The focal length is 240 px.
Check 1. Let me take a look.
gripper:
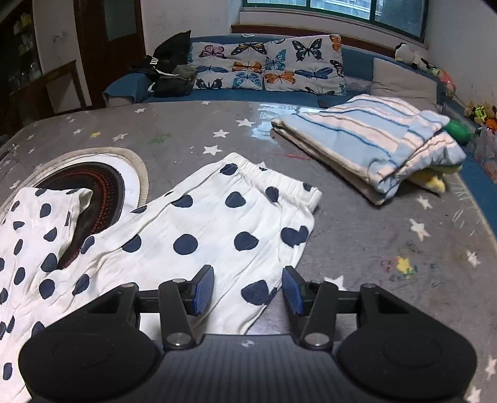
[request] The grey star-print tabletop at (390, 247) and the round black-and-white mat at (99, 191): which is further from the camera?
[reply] The round black-and-white mat.
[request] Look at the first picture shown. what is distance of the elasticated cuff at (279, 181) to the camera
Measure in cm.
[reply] 24.3 cm.
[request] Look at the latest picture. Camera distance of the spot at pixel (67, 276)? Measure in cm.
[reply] 15.6 cm.
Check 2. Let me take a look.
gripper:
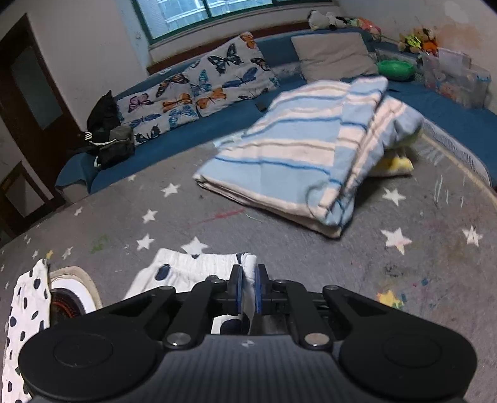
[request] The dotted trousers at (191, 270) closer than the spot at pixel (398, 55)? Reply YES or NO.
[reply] YES.
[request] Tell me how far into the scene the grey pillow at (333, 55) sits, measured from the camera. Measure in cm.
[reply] 142.3 cm.
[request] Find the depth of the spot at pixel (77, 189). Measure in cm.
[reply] 113.5 cm.
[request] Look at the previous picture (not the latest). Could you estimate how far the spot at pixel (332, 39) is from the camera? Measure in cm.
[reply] 131.8 cm.
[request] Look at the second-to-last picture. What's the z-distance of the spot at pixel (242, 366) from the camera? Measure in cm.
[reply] 4.7 cm.
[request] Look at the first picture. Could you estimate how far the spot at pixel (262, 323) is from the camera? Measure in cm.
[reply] 14.9 cm.
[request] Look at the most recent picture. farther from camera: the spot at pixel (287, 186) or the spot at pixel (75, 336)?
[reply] The spot at pixel (287, 186).
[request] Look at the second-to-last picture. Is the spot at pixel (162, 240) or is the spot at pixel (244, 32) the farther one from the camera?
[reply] The spot at pixel (244, 32).
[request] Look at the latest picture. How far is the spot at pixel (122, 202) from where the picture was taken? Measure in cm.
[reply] 34.5 cm.
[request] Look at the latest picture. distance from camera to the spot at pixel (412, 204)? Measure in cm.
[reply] 19.5 cm.
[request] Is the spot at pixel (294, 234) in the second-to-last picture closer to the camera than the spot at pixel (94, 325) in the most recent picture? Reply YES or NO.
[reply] NO.
